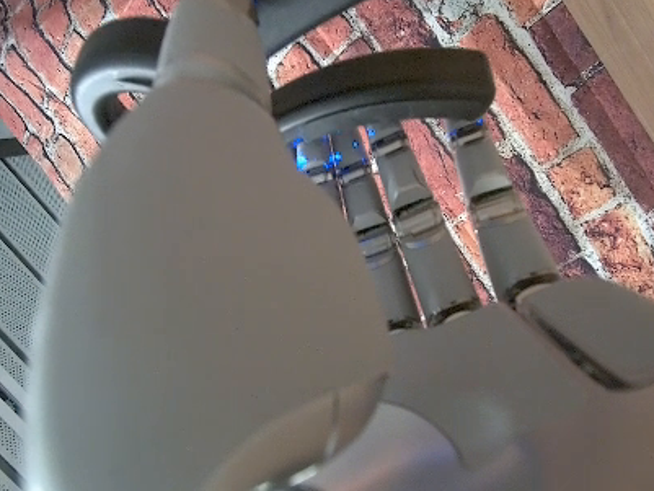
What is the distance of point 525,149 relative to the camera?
1.556ft

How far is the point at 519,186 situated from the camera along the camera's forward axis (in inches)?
19.32

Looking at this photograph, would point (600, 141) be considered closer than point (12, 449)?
Yes

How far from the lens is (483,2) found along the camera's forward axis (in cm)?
44.3

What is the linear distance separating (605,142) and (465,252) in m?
0.22

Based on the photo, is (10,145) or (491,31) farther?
(10,145)

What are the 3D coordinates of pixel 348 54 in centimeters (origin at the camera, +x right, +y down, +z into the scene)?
(3.0, -23.8, 49.3)

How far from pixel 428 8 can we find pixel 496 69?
0.368 ft

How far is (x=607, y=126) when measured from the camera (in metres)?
0.45

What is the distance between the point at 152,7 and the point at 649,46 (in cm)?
62.1

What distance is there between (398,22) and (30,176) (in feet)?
5.29

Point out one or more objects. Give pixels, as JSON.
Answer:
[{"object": "grip strengthener", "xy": [374, 93]}]

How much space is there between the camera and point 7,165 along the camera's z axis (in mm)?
1448

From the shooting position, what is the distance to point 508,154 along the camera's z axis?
0.48 metres

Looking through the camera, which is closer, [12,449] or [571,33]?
[571,33]

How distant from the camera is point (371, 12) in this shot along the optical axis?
0.47m

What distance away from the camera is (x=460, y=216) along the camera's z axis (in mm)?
530

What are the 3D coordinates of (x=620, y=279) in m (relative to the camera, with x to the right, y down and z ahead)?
(0.430, 0.046, 0.513)
